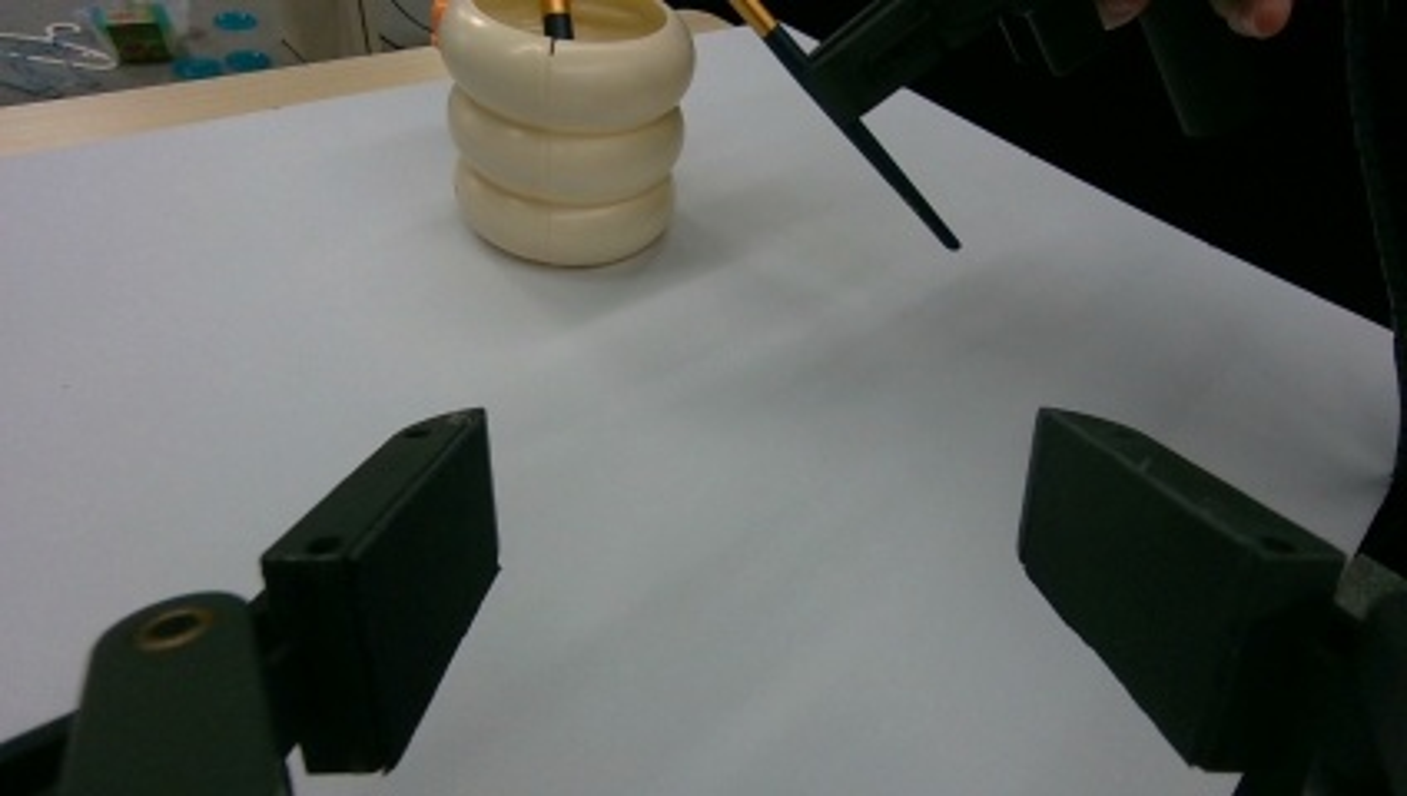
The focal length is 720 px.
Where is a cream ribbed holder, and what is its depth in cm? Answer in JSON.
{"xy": [565, 107], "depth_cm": 27.1}
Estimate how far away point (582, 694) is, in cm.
20.1
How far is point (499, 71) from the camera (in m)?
0.27
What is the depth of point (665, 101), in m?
0.29
